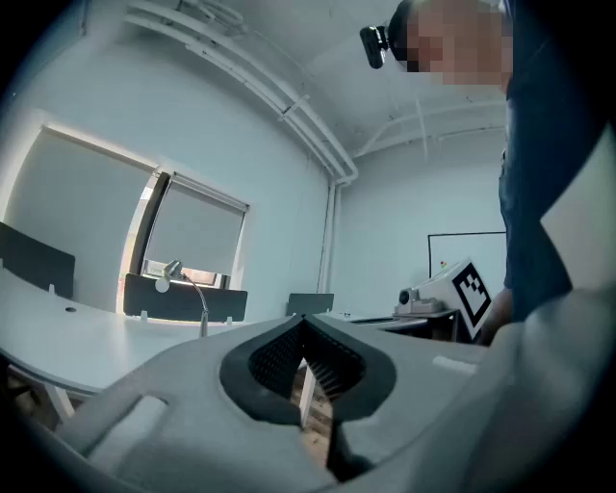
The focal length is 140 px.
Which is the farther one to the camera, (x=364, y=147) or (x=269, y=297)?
(x=364, y=147)

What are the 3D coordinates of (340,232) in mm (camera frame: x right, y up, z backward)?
(522, 191, -2191)

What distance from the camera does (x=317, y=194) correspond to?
1998 mm

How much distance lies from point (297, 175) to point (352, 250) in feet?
4.120

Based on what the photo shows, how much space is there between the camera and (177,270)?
399 millimetres

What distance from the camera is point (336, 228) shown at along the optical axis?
2145 millimetres

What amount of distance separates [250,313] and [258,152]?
4.964ft

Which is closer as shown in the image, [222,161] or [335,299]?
[222,161]

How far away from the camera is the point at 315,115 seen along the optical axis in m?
1.263

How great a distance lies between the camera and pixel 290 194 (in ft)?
5.215

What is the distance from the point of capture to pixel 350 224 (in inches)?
83.84

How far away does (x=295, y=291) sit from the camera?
1.555 m

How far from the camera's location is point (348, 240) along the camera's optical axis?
2083 millimetres

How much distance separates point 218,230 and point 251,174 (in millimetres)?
585

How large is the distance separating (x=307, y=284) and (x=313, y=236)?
2.009 ft

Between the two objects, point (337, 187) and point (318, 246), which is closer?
point (318, 246)

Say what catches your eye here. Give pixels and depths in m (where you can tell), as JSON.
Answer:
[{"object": "lamp", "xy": [171, 272], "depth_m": 0.383}, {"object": "table", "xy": [58, 338]}]

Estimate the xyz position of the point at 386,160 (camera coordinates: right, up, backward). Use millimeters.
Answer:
(1347, 1425, -2057)
